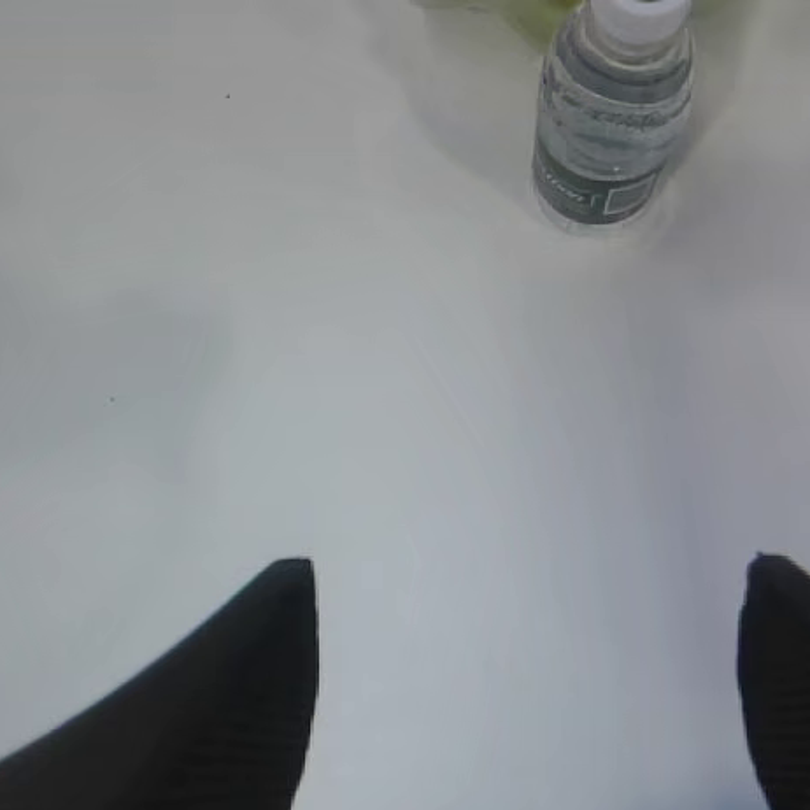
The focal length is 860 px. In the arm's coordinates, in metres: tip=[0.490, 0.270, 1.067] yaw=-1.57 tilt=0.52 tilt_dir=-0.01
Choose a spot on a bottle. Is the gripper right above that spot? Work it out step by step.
Bottle: pixel (618, 74)
Where the gripper would land: (515, 553)
Gap right in the image ≈ 0.032 m
Gap up in the image ≈ 0.166 m
Image right, in the arm's axes = (cos(yaw), sin(yaw)) = (cos(-1.57), sin(-1.57)) = (0.001, -1.000)
Image up, in the arm's axes = (-sin(yaw), cos(yaw)) = (1.000, 0.001)
Move = gap right * image right + gap up * image up = 0.032 * (0.001, -1.000) + 0.166 * (1.000, 0.001) = (0.166, -0.032) m
Target = tip + move = (0.490, 0.270) + (0.166, -0.032) = (0.656, 0.238) m
Length of the move = sqrt(0.166^2 + (-0.032)^2) = 0.169 m
Lined up (within 0.02 m)? 0.169 >= 0.02, so no
